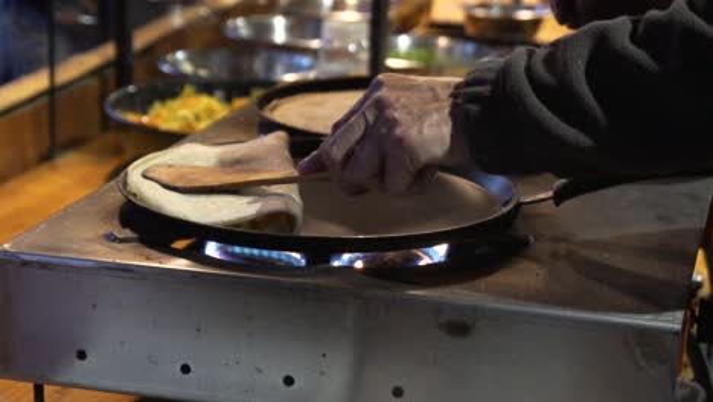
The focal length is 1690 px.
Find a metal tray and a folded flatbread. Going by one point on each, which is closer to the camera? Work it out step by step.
Metal tray: at (239, 64), depth ≈ 239.0 cm
Folded flatbread: at (220, 204), depth ≈ 140.2 cm
Depths: 140.2 < 239.0
Closer: folded flatbread
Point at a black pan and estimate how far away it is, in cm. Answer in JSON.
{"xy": [372, 218], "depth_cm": 147.3}
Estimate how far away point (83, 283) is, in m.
1.324
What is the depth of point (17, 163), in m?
1.916
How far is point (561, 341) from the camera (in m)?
1.278
